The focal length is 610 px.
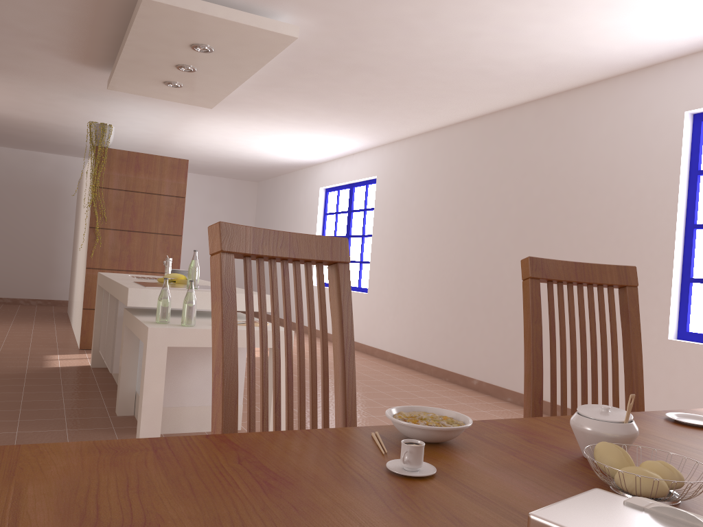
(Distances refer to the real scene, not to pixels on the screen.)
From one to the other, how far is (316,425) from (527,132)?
4394 mm

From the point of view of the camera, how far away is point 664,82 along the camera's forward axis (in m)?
3.96

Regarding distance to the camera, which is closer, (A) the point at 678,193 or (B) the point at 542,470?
(B) the point at 542,470

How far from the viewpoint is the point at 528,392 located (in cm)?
148

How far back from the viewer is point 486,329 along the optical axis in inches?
211

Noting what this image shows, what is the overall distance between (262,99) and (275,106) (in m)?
0.23

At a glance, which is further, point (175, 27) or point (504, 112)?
point (504, 112)

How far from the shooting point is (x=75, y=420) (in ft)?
11.5

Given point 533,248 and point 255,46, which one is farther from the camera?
point 533,248

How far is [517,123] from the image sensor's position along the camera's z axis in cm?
519

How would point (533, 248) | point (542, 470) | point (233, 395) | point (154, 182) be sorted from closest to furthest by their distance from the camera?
1. point (542, 470)
2. point (233, 395)
3. point (533, 248)
4. point (154, 182)

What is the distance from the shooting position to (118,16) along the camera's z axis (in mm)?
3911

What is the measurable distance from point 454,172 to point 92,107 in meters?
3.89

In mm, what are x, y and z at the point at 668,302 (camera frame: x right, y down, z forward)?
(1991, 248, 3826)

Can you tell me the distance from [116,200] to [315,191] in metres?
3.53

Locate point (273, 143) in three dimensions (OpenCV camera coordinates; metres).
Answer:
(-0.99, -1.52, 7.71)

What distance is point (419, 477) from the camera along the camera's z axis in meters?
0.77

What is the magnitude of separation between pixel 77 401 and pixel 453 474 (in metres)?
3.75

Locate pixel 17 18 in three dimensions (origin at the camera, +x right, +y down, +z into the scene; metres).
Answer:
(-2.25, -1.65, 4.10)

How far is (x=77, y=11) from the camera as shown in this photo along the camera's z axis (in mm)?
3885

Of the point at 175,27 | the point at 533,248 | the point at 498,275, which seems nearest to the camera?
the point at 175,27

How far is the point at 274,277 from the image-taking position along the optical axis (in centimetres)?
118

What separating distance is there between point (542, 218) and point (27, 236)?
8443 millimetres
